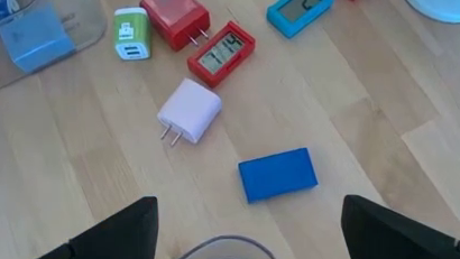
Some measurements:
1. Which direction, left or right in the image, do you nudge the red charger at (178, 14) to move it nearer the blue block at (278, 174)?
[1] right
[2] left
1
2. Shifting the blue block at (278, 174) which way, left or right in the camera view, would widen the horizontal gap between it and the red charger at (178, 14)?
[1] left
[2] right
2
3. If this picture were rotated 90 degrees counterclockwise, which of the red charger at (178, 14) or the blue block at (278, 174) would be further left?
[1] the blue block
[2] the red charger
2
